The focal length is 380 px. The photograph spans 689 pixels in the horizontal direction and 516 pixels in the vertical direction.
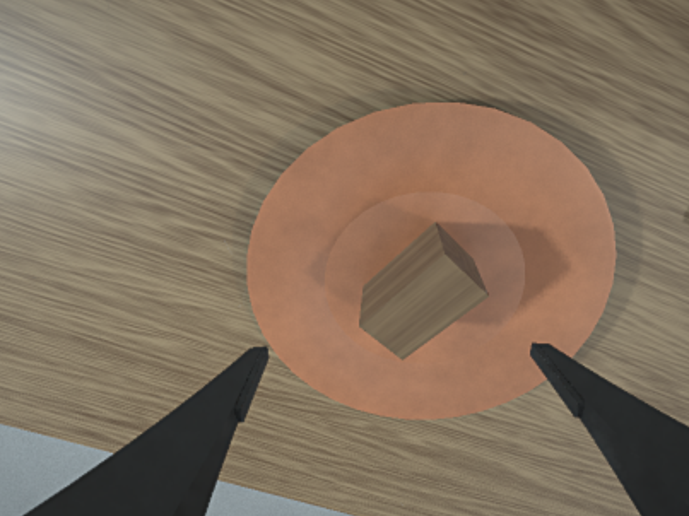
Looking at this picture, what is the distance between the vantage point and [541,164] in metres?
0.23

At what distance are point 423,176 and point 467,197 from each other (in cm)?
3.5

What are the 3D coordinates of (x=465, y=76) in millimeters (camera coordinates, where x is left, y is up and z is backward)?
(-73, 108, -230)

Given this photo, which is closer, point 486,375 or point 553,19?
point 553,19

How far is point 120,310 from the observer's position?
338mm

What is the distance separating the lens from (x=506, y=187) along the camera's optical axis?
24.7 centimetres

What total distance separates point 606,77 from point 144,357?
417 millimetres

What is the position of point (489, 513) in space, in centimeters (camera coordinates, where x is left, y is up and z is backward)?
(-17.4, -30.5, -42.6)

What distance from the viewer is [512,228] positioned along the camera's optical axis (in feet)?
0.86

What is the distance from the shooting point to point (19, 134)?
27.7 centimetres

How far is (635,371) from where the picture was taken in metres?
0.31

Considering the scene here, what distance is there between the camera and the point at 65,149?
10.94 inches

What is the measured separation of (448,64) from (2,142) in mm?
301

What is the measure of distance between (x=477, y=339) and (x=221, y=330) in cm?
22.1

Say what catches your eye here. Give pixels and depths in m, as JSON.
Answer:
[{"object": "plate", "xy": [385, 207], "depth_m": 0.267}, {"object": "block", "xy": [421, 293], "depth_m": 0.235}]

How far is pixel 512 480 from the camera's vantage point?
15.56 inches
